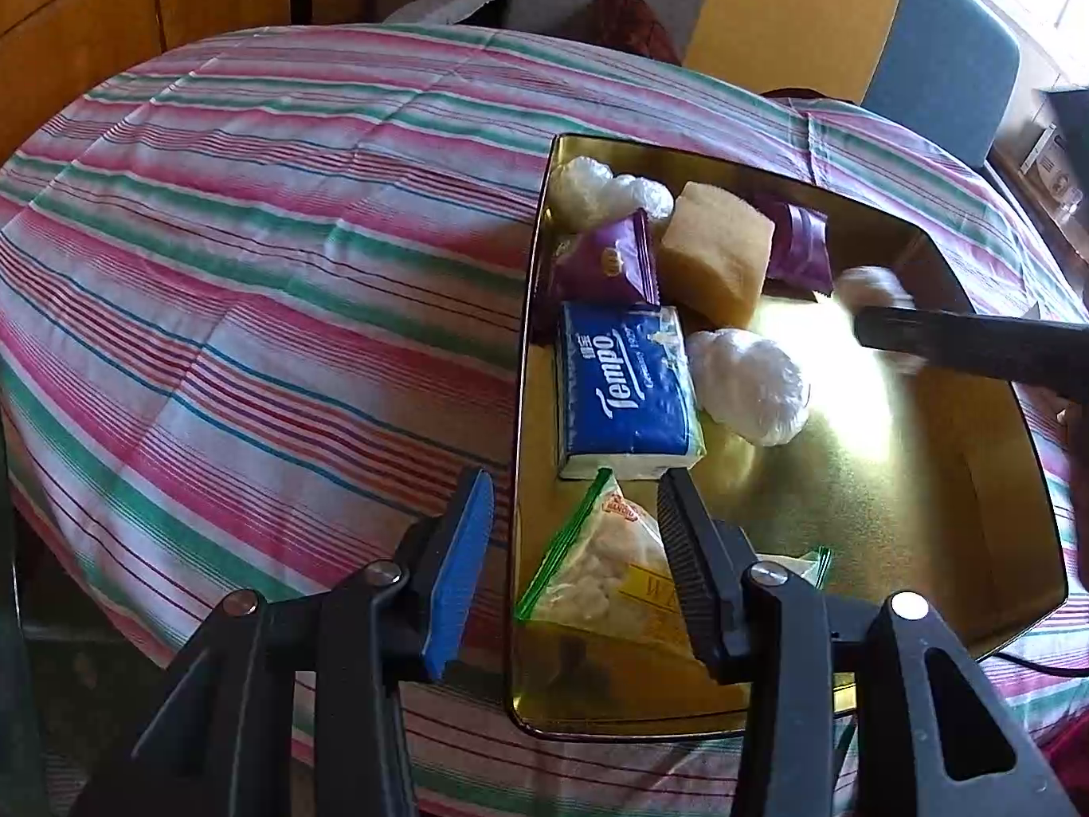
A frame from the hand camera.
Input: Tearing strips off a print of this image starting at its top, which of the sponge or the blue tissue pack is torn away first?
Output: the sponge
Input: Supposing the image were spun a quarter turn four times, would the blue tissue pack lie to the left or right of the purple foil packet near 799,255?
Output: left
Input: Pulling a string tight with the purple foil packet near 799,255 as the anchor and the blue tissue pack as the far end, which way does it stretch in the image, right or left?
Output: left
